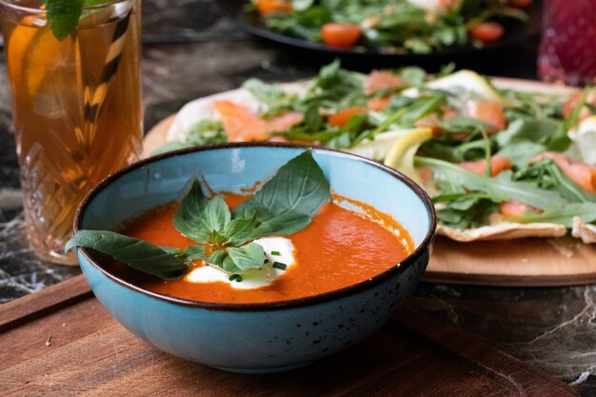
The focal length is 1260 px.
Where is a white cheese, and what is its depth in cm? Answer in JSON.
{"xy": [252, 275], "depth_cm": 55.6}
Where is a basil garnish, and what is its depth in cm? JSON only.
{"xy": [224, 225], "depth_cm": 58.4}
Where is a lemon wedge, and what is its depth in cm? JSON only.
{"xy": [395, 149], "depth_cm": 72.4}
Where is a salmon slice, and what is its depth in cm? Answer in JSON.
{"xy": [251, 122], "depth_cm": 79.2}
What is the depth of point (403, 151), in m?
0.729
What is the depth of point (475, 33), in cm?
103.3
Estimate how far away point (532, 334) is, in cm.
62.1
